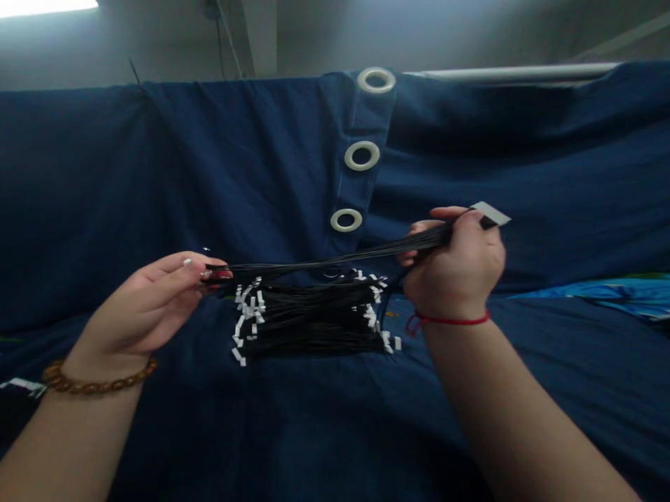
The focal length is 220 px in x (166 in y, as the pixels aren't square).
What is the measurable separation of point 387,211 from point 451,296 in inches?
15.85

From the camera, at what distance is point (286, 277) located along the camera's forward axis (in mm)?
591

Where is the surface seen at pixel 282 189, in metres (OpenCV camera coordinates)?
(-0.116, -0.181, 0.481)

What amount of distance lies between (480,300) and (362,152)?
439mm

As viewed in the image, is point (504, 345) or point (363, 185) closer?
point (504, 345)

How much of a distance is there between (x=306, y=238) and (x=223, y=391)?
1.361ft

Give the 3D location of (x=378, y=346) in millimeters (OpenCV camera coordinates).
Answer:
(73, 226, 421)

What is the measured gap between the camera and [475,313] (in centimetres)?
20.4

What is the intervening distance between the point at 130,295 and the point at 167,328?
5.9 cm

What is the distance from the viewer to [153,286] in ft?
0.42

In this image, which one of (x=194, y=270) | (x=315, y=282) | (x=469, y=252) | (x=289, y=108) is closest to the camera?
(x=194, y=270)

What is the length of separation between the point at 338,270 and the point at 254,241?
0.800 feet

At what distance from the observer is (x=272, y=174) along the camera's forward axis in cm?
46.3

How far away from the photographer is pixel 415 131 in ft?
1.69

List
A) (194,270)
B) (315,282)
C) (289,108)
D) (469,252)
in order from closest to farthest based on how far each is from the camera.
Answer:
1. (194,270)
2. (469,252)
3. (289,108)
4. (315,282)

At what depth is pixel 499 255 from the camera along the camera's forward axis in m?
0.21

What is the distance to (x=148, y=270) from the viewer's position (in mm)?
151

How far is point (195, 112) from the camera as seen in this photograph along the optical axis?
15.04 inches

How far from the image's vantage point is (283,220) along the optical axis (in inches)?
19.97

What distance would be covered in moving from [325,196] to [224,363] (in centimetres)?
48.5

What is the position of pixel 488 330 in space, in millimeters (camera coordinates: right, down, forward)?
(115, 83, 207)

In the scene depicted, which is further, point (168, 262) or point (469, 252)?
point (469, 252)
